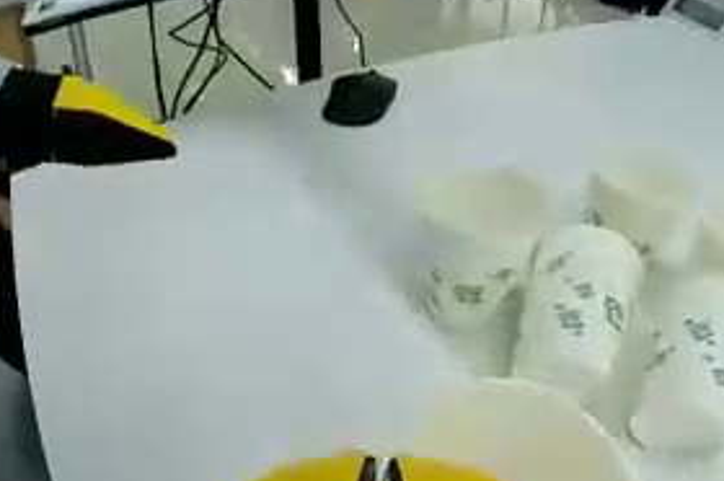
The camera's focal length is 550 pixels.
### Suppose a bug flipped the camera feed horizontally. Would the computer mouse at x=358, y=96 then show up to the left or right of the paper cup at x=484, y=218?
Right.

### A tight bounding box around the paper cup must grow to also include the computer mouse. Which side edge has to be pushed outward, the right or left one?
Left.

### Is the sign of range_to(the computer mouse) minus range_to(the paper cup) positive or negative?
Positive.

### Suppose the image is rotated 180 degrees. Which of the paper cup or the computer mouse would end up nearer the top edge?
The paper cup.

